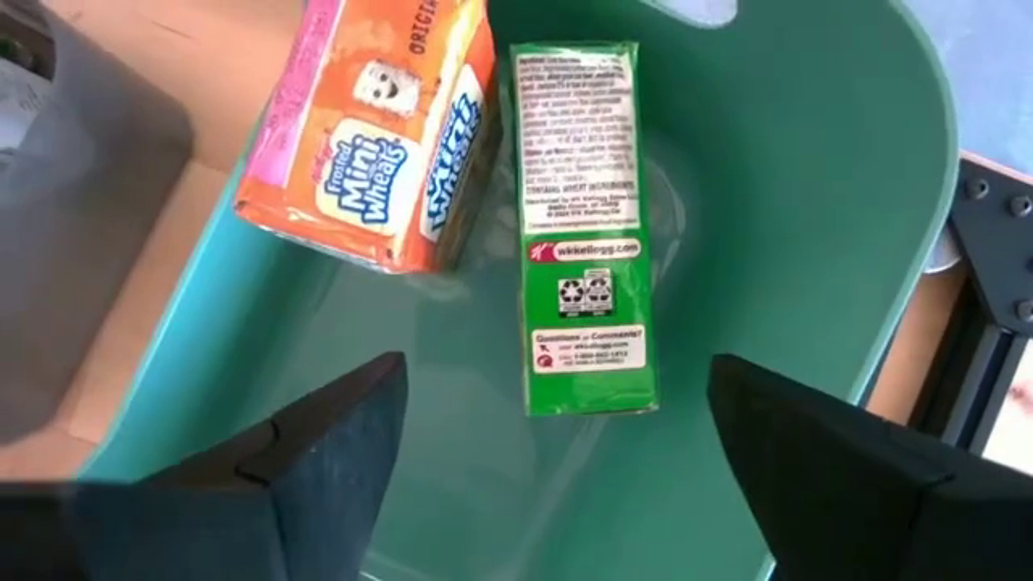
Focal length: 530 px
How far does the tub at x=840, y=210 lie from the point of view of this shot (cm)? 14.8 cm
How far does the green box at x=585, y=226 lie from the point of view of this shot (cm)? 16.4 cm
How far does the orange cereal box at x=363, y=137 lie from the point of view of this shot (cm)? 11.7 cm
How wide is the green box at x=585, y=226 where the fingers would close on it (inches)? 1.5 in
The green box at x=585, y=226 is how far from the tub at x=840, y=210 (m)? 0.072 m
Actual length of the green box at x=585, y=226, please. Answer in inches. 4.6 in
